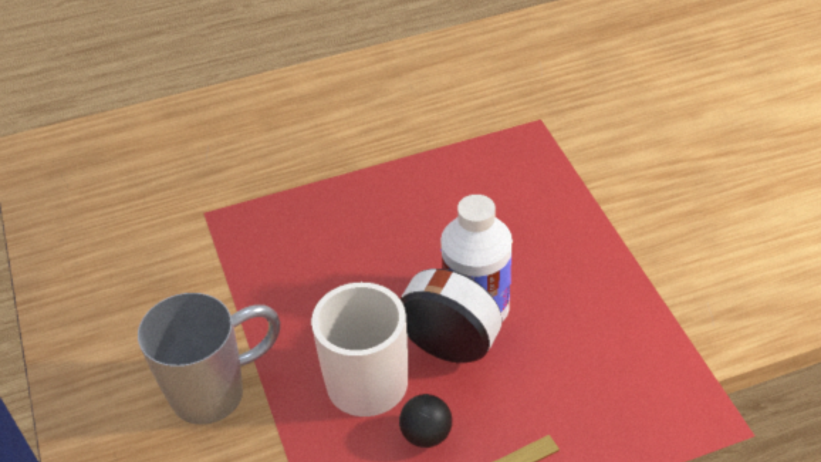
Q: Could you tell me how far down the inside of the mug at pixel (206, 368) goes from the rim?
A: 8 centimeters
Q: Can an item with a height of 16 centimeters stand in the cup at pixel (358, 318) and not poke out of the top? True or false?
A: False
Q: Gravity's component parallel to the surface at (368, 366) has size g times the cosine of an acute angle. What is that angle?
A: 1 degree
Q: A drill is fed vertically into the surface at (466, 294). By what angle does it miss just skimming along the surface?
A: 66 degrees
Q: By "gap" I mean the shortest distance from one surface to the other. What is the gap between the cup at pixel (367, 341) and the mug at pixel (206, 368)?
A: 4 centimeters
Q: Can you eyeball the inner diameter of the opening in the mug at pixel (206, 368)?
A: 7 centimeters
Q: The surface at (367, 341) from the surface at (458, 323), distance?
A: 9 centimeters
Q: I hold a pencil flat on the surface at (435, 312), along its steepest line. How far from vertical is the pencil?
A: 0 degrees
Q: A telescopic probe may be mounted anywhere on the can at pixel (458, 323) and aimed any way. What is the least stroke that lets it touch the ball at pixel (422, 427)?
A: 5 centimeters
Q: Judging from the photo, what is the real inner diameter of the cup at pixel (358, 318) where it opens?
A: 6 centimeters
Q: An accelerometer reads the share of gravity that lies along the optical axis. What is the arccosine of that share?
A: 43 degrees
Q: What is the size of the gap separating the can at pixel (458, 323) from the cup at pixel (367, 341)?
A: 1 centimeter
